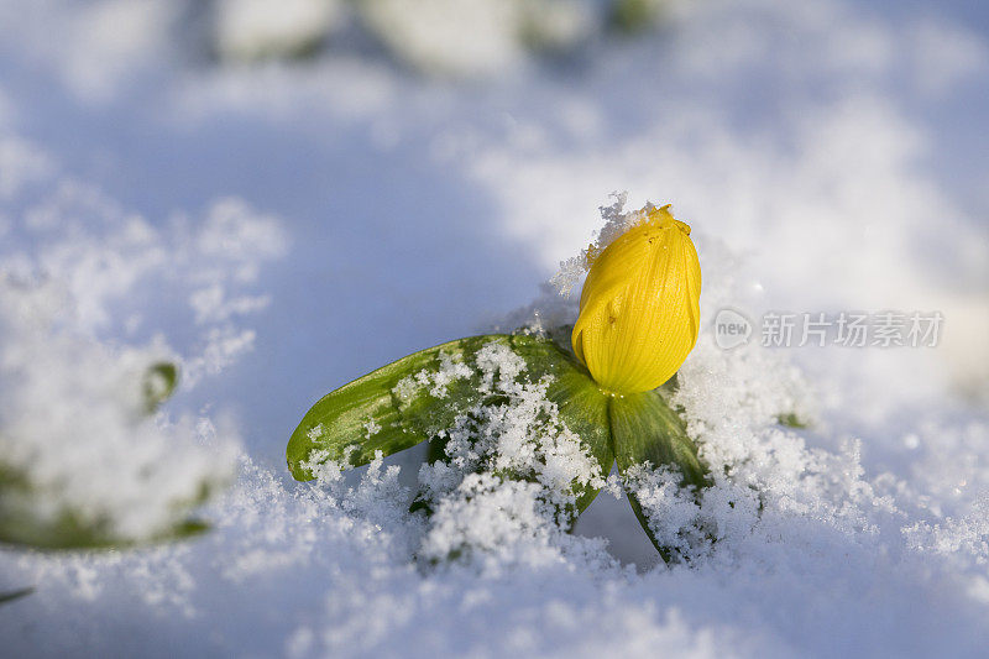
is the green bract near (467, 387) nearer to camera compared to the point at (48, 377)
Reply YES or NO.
NO.
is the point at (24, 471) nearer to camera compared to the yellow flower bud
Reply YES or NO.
YES.
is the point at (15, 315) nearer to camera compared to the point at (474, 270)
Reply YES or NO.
YES.
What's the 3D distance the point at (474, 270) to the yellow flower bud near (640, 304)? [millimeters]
Looks like 48 mm.
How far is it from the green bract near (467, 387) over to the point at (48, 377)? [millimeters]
~40 mm
